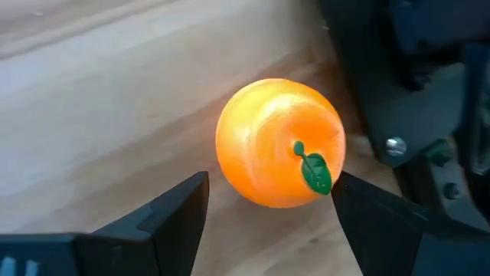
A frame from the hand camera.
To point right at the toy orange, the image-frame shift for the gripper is up.
